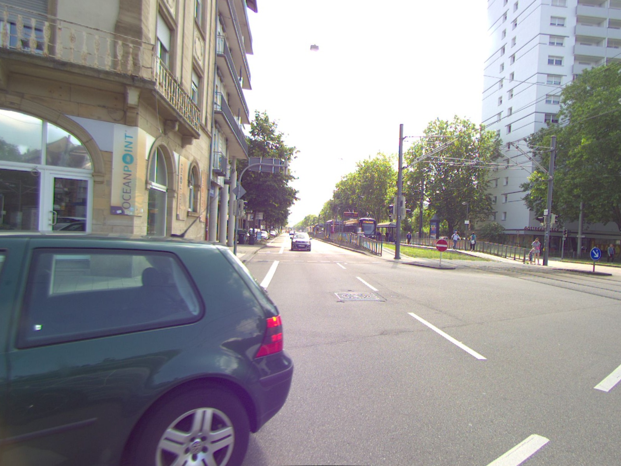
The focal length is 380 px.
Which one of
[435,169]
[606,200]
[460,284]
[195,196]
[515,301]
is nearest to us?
[515,301]

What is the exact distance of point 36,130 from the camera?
9.36 meters

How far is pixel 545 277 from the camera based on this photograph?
1371 cm

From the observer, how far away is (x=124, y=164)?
32.9ft

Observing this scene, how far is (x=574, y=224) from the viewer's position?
182 feet

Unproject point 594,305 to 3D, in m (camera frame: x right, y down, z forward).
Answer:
(6.43, 1.57, 8.37)

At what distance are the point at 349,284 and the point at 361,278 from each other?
1.41 metres

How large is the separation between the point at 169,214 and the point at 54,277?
467 inches

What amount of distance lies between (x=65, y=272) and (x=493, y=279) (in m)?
13.1

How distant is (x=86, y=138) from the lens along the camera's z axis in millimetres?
9564

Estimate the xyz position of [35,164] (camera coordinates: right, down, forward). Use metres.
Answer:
(-6.48, -1.56, 9.35)

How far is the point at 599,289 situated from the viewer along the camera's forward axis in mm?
11009

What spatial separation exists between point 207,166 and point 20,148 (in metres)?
9.63

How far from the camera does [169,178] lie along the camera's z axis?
13.3 metres

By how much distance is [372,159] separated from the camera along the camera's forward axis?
250 ft

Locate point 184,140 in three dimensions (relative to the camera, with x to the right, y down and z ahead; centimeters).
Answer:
(-455, -321, 1408)

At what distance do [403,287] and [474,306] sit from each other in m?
2.78

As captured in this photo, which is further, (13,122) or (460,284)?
(460,284)

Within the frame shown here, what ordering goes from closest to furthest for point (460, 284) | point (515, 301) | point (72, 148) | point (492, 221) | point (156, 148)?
point (515, 301)
point (72, 148)
point (460, 284)
point (156, 148)
point (492, 221)

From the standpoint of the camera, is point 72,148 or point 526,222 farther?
point 526,222

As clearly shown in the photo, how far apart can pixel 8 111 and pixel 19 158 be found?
1010 mm

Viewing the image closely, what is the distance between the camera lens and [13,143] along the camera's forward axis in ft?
30.1

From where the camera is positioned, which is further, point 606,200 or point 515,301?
point 606,200
